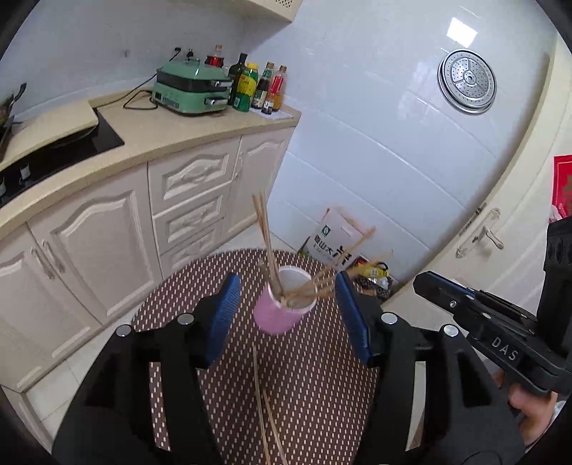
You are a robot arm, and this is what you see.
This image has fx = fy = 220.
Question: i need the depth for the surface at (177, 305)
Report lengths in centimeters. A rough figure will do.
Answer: The depth of the surface at (177, 305) is 34 centimeters.

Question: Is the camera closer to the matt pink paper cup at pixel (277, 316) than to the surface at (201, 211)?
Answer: Yes.

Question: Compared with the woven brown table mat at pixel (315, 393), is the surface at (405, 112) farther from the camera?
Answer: Yes.

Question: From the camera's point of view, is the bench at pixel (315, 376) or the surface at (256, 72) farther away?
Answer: Of the surface at (256, 72) and the bench at pixel (315, 376), the one farther from the camera is the surface at (256, 72).

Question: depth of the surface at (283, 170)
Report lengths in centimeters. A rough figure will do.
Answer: The surface at (283, 170) has a depth from the camera of 129 centimeters.

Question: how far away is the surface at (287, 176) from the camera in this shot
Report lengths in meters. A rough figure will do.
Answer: The distance from the camera to the surface at (287, 176) is 1.29 meters.

